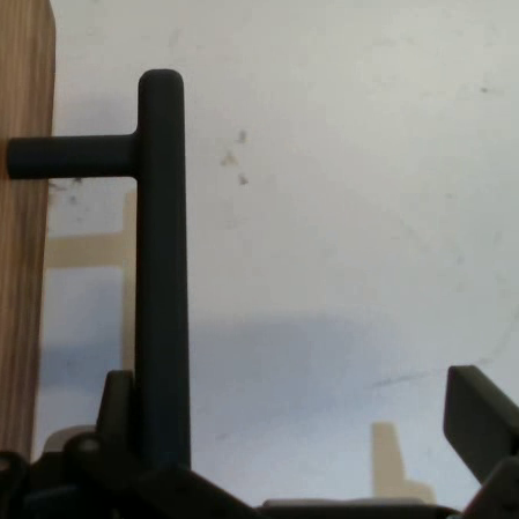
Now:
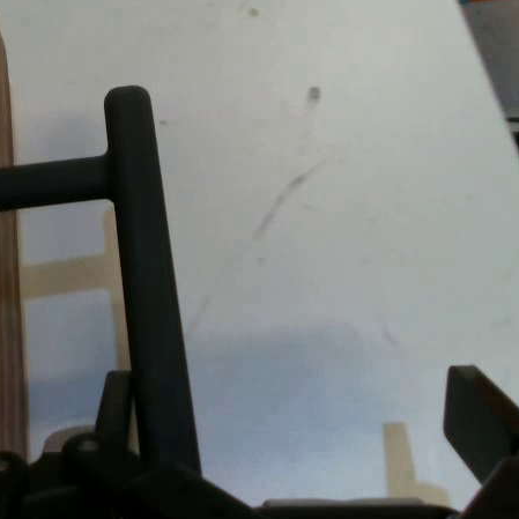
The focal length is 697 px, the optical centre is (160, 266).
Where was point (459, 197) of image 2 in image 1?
out of view
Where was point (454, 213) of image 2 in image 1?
out of view
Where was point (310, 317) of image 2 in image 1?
out of view
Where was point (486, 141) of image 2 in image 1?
out of view
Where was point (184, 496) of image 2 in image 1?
on the gripper
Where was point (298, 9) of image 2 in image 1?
out of view
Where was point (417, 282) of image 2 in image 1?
out of view
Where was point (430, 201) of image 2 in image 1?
out of view
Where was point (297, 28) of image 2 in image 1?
out of view
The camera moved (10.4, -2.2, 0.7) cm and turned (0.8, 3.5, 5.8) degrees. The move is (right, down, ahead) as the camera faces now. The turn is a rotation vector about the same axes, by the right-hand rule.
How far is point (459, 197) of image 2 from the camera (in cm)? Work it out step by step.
Match in image 1: out of view, so can't triangulate
Estimated depth ~ 26.7 cm
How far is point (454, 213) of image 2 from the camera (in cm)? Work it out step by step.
Match in image 1: out of view, so can't triangulate
Estimated depth ~ 26.5 cm
